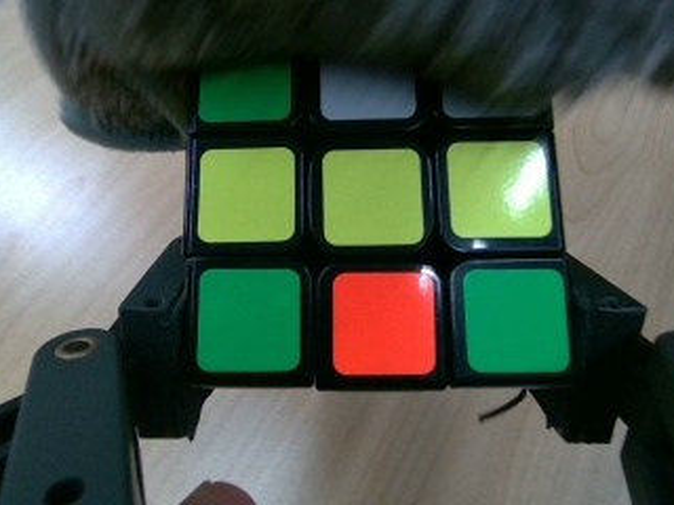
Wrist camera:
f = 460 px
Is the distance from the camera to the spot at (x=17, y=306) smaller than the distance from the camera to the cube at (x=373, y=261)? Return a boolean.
False
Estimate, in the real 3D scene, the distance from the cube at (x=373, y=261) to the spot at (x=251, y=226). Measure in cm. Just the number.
2.1
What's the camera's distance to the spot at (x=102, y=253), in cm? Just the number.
20.2
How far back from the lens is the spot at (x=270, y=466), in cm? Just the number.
14.6
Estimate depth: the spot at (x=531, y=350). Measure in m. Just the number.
0.071
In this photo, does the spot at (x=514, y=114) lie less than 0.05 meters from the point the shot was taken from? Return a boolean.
False
